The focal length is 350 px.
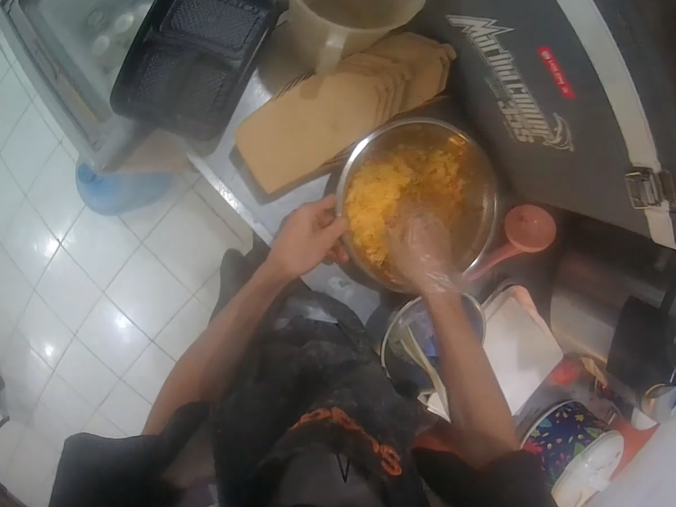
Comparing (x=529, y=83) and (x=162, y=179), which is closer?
(x=529, y=83)

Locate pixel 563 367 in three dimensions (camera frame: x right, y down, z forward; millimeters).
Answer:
(536, 267, 677)

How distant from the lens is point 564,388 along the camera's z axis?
28.43 inches

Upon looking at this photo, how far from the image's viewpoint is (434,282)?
1.389ft

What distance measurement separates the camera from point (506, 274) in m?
0.621

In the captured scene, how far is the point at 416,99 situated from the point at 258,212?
0.892 ft

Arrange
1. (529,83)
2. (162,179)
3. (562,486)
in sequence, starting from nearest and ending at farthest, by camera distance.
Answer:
(529,83)
(562,486)
(162,179)

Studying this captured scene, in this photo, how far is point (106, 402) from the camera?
4.101 ft

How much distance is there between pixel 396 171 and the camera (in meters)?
0.505

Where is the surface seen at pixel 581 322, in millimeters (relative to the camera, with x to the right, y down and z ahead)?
(444, 122, 518)

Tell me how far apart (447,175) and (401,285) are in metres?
0.202

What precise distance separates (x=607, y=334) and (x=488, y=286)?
249 millimetres

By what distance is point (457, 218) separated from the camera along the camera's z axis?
1.848 feet

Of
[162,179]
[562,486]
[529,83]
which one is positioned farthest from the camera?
[162,179]

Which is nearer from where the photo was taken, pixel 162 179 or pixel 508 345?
pixel 508 345

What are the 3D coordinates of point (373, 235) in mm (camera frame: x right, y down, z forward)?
(53, -27, 525)

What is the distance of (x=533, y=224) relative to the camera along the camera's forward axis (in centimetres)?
58.2

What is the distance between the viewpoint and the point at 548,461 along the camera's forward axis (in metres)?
0.613

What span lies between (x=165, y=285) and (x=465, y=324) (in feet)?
4.014

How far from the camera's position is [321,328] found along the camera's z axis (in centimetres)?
50.3

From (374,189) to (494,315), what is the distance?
1.148 ft

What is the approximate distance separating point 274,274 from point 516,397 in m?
0.638
